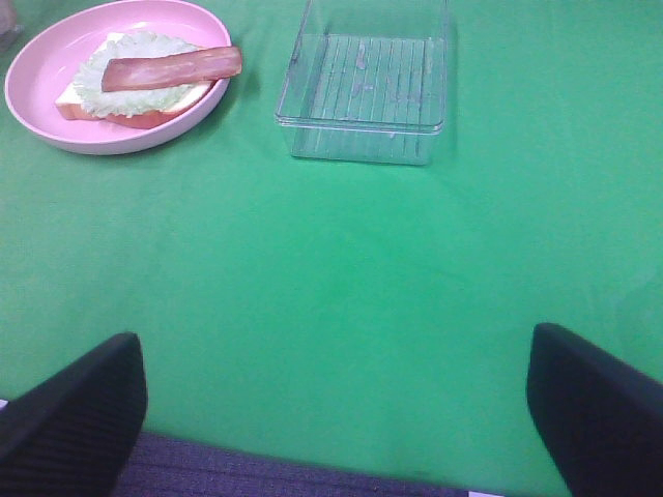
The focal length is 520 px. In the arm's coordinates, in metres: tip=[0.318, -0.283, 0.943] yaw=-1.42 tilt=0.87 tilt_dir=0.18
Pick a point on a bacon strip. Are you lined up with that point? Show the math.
Bacon strip: at (208, 64)
Spot straight below the gripper: (331, 456)
Offset right in the image ≈ -0.104 m
Offset up in the image ≈ 0.307 m
Image right, in the arm's axes = (cos(yaw), sin(yaw)) = (cos(-1.42), sin(-1.42)) = (0.150, -0.989)
Image up, in the arm's axes = (-sin(yaw), cos(yaw)) = (0.989, 0.150)
Move = offset right * image right + offset up * image up = -0.104 * (0.150, -0.989) + 0.307 * (0.989, 0.150) = (0.288, 0.149) m
New position = tip + move = (0.318, -0.283) + (0.288, 0.149) = (0.606, -0.134) m
Distance to move = sqrt(0.288^2 + 0.149^2) = 0.324 m
Lined up (within 0.02 m)? 0.324 >= 0.02, so no
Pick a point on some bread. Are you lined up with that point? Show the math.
Bread: at (69, 108)
Spot straight below the gripper: (331, 456)
Offset right in the image ≈ -0.225 m
Offset up in the image ≈ 0.279 m
Image right, in the arm's axes = (cos(yaw), sin(yaw)) = (cos(-1.42), sin(-1.42)) = (0.150, -0.989)
Image up, in the arm's axes = (-sin(yaw), cos(yaw)) = (0.989, 0.150)
Move = offset right * image right + offset up * image up = -0.225 * (0.150, -0.989) + 0.279 * (0.989, 0.150) = (0.242, 0.264) m
New position = tip + move = (0.318, -0.283) + (0.242, 0.264) = (0.560, -0.019) m
Distance to move = sqrt(0.242^2 + 0.264^2) = 0.358 m
Lined up (within 0.02 m)? 0.358 >= 0.02, so no
